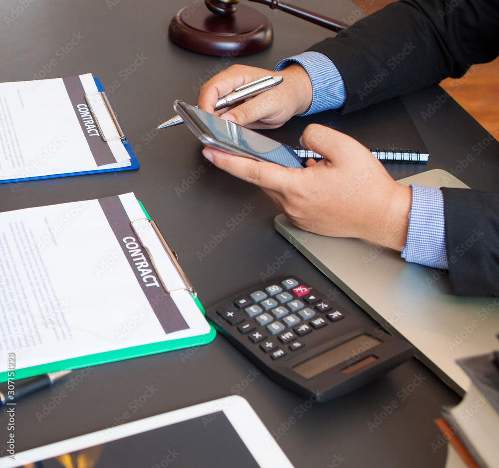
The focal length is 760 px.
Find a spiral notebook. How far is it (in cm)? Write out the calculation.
Location: (365, 129)
Edge pixels: (262, 132), (420, 136)
Span in pixels = sqrt((420 - 262)^2 + (136 - 132)^2) = 158 px
Physical span ≈ 20.1 cm
Distance = focal length * physical span / span in pixels = 760 * 20.1 / 158 = 96.7 cm
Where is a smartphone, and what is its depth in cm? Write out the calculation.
Location: (236, 137)
Edge pixels: (173, 106), (304, 166)
Span in pixels = sqrt((304 - 173)^2 + (166 - 106)^2) = 144 px
Physical span ≈ 14.6 cm
Distance = focal length * physical span / span in pixels = 760 * 14.6 / 144 = 77.1 cm
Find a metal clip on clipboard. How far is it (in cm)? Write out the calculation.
Location: (169, 254)
Edge pixels: (139, 220), (194, 297)
Span in pixels = sqrt((194 - 139)^2 + (297 - 220)^2) = 95 px
Physical span ≈ 9.0 cm
Distance = focal length * physical span / span in pixels = 760 * 9.0 / 95 = 72.0 cm
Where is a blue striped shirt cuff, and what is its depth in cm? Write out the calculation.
Location: (426, 229)
Edge pixels: (425, 187), (428, 266)
Span in pixels = sqrt((428 - 425)^2 + (266 - 187)^2) = 79 px
Physical span ≈ 7.9 cm
Distance = focal length * physical span / span in pixels = 760 * 7.9 / 79 = 76.0 cm
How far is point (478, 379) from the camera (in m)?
0.503
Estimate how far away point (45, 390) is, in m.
0.621
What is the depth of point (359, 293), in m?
0.724
